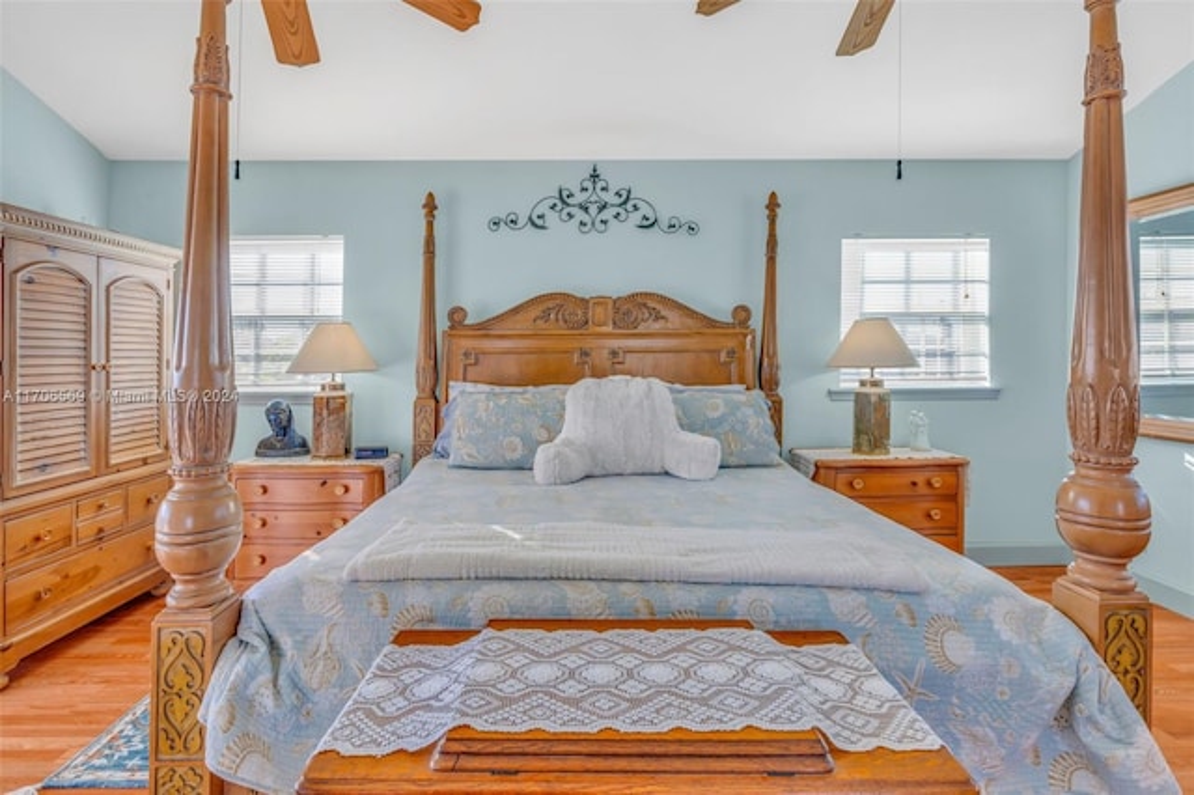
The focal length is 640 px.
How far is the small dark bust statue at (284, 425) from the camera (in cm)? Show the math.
Edge pixels: (282, 399), (282, 457)
Physical size ≈ 29.8 cm
Size in pixels = 457 − 399 = 58 px
Depth = focal length × physical size ÷ size in pixels = 640 × 29.8 ÷ 58 = 328.8 cm
